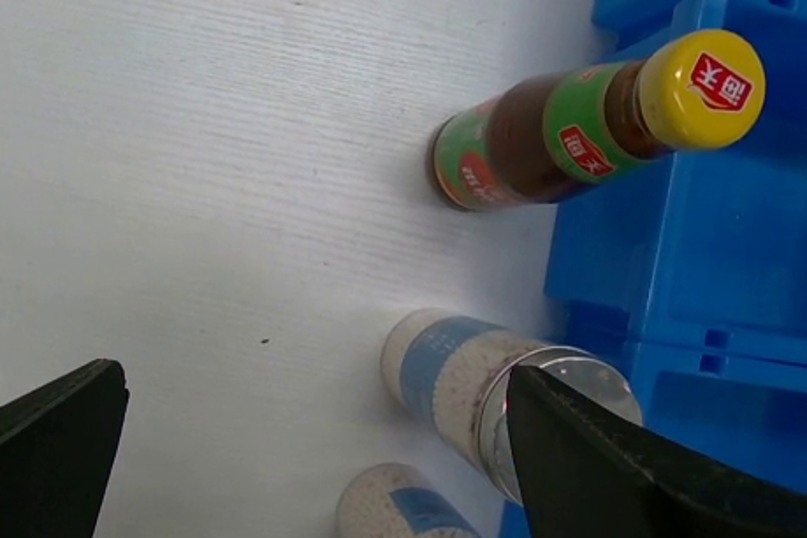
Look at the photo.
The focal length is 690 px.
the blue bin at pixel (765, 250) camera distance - 0.407 metres
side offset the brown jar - 0.083 metres to the right
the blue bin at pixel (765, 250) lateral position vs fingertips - 0.259 metres to the right
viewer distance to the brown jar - 0.243 metres
